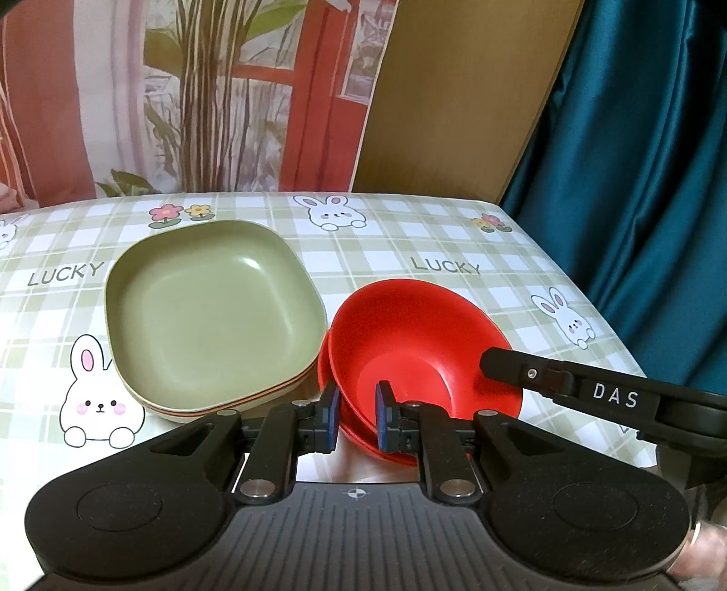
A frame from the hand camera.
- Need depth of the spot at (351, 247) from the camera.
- From where the picture was taken, the spot at (351, 247) is about 36.4cm away.
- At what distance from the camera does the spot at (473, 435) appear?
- The estimated depth of the spot at (473, 435) from the camera is 8.8cm.
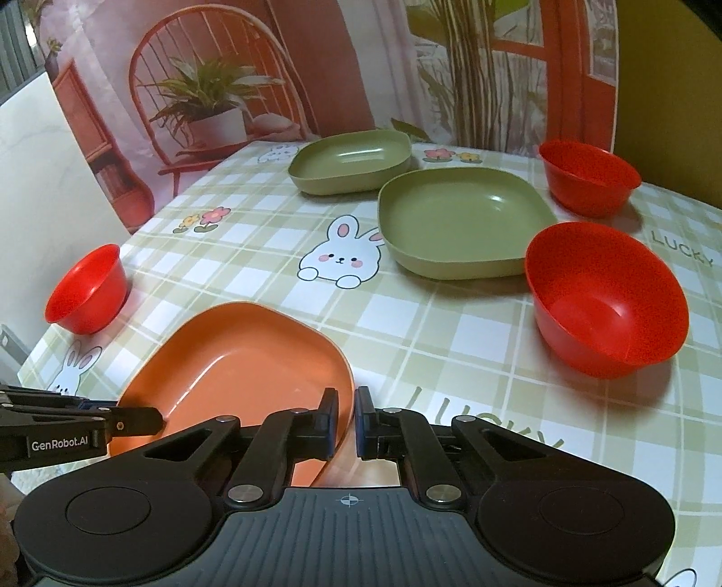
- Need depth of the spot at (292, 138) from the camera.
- From where the picture was taken, the spot at (292, 138) is about 59.5cm away.
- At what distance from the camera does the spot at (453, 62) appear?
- The estimated depth of the spot at (453, 62) from the camera is 36.1cm.
